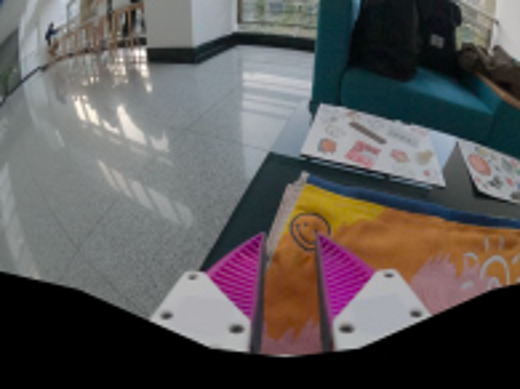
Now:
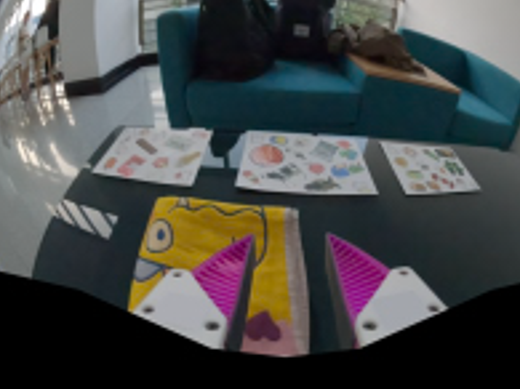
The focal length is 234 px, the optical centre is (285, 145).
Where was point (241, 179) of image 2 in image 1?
[478, 185]
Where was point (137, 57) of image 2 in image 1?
[233, 34]
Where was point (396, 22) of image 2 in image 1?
[490, 43]
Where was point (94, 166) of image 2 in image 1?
[300, 146]
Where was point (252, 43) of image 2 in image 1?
[415, 45]
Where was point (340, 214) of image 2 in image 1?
out of view
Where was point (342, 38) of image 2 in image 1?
[475, 58]
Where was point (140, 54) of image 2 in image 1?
[236, 32]
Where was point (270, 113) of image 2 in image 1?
[425, 118]
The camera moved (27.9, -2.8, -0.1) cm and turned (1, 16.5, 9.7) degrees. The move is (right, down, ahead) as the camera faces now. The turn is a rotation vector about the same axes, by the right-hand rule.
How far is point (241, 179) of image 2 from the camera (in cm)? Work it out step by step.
In image 1: (478, 185)
Lens distortion: too large to triangulate
Depth ≈ 33.7 cm
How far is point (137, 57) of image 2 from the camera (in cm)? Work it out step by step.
In image 1: (233, 34)
Lens distortion: too large to triangulate
Depth ≈ 234.3 cm
